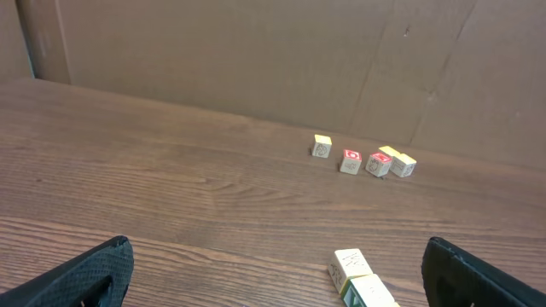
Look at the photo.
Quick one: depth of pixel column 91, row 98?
about 0.566 metres
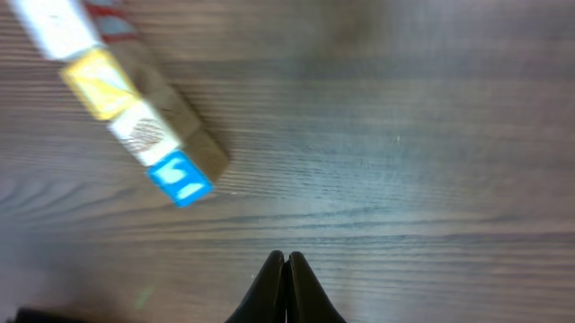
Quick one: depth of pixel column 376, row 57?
about 0.142 metres
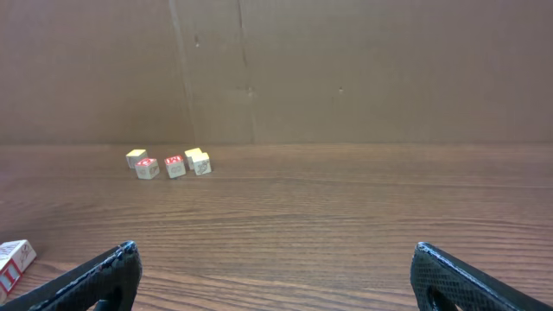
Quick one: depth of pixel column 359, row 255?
about 0.328 metres
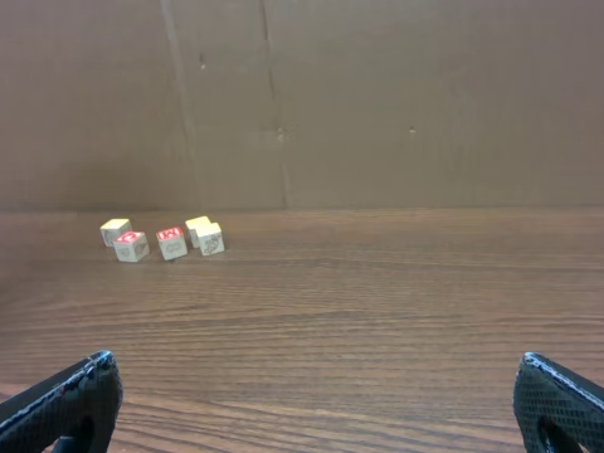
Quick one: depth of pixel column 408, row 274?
about 0.452 metres
